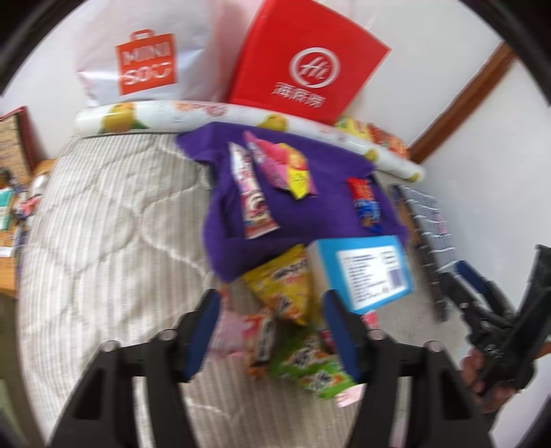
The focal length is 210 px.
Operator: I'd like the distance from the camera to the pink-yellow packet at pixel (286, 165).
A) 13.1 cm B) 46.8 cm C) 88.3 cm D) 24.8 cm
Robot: D) 24.8 cm
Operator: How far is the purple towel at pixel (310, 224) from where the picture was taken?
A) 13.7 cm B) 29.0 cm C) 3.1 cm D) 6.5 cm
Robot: B) 29.0 cm
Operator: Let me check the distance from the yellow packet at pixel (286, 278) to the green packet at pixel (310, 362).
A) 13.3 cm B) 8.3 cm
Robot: B) 8.3 cm
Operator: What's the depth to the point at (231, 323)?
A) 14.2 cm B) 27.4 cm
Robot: A) 14.2 cm
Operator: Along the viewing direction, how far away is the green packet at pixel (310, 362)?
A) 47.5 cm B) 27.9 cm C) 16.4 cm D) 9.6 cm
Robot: C) 16.4 cm
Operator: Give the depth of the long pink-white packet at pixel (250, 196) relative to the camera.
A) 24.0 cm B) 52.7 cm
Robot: A) 24.0 cm
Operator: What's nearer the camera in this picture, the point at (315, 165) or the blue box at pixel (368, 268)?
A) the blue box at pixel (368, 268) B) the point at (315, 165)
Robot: A) the blue box at pixel (368, 268)
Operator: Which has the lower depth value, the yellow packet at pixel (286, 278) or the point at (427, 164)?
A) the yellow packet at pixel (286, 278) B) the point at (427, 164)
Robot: A) the yellow packet at pixel (286, 278)
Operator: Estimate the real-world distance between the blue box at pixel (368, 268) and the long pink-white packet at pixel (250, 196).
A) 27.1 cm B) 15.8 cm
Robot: B) 15.8 cm
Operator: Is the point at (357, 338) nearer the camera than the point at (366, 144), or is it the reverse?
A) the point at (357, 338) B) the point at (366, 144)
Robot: A) the point at (357, 338)
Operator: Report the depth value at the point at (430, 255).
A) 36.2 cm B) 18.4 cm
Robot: A) 36.2 cm
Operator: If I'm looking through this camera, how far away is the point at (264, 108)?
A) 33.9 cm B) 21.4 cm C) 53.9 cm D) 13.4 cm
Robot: A) 33.9 cm
